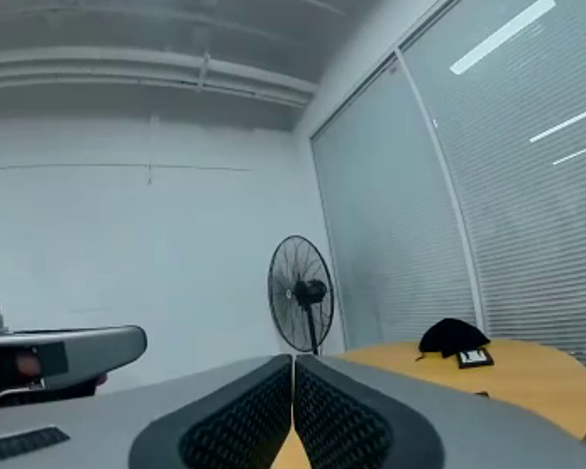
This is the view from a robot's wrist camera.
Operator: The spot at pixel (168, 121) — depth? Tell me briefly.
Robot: Its depth is about 1.88 m.
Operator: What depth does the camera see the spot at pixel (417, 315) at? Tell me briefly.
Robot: That's 1.27 m.
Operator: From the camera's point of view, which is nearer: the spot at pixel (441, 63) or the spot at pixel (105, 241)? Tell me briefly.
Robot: Should be the spot at pixel (441, 63).
